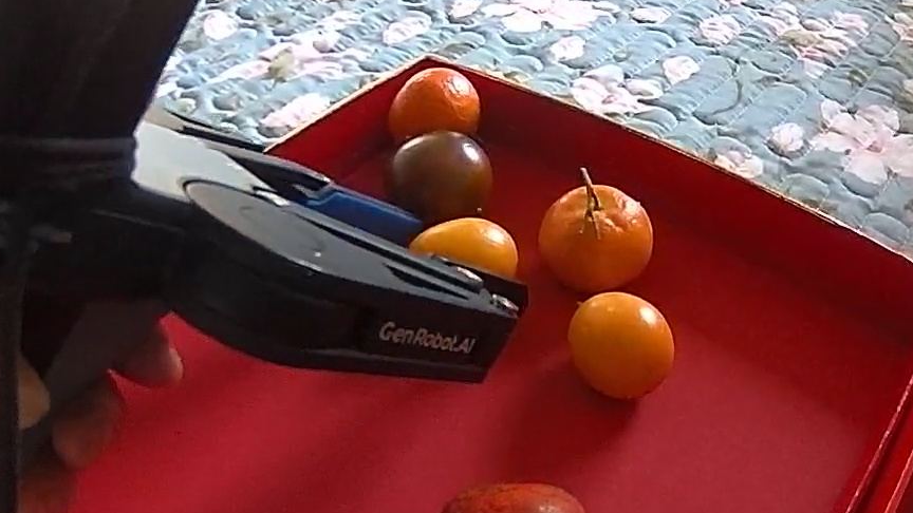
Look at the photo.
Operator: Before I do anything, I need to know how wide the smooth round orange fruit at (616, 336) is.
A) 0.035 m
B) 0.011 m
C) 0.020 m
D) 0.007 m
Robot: A
